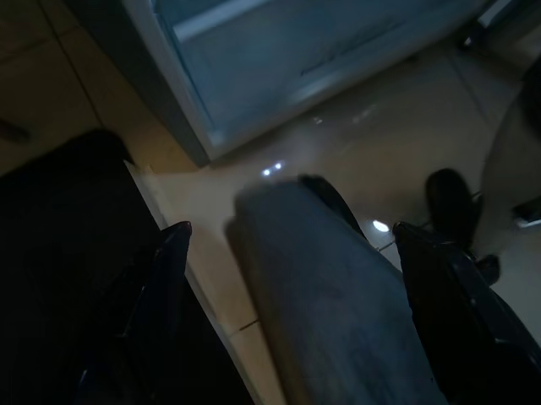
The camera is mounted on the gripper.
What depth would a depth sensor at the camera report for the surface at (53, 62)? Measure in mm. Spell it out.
five hundred ninety-two millimetres

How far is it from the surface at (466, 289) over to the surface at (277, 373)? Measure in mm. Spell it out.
five hundred eighteen millimetres

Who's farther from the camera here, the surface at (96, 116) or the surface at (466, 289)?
the surface at (96, 116)

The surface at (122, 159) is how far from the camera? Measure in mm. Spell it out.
five hundred fifty-seven millimetres

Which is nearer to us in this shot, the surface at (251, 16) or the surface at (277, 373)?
the surface at (251, 16)

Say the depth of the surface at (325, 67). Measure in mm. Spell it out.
four hundred eighty-one millimetres

